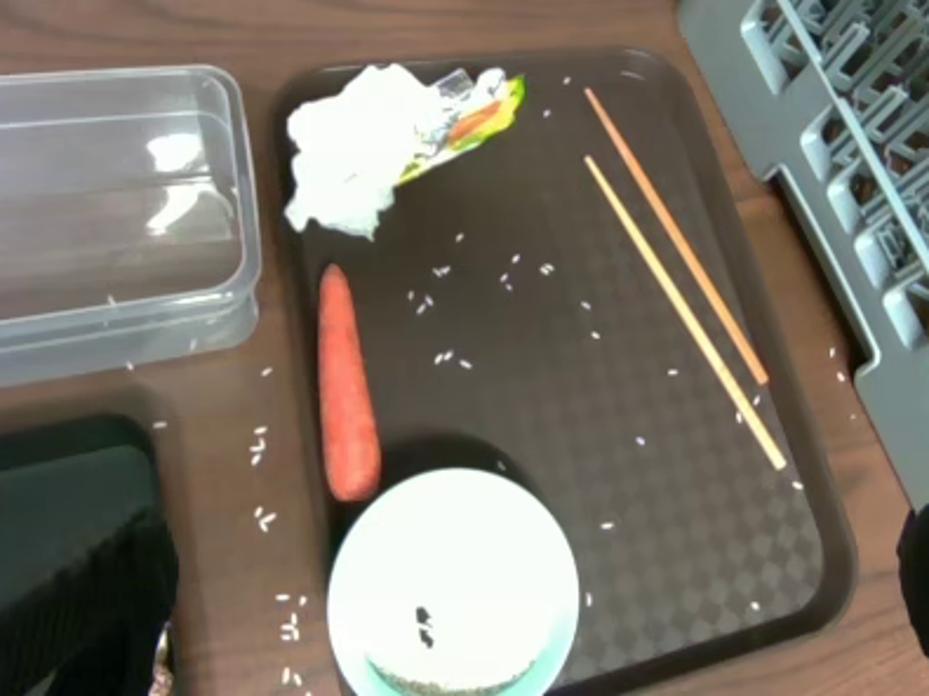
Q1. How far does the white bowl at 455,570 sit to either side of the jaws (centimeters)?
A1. It's 4.5 centimeters to the left.

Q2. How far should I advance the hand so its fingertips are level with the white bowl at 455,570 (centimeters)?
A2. Looks like 21.9 centimeters.

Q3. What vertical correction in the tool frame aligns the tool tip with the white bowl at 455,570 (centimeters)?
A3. Shift 24.3 centimeters down.

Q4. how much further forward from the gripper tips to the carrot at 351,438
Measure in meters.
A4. About 0.251 meters.

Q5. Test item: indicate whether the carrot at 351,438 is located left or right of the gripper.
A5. Should be left.

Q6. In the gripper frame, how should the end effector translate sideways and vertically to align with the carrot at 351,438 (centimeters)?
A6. It's 10.0 centimeters to the left and 18.2 centimeters down.

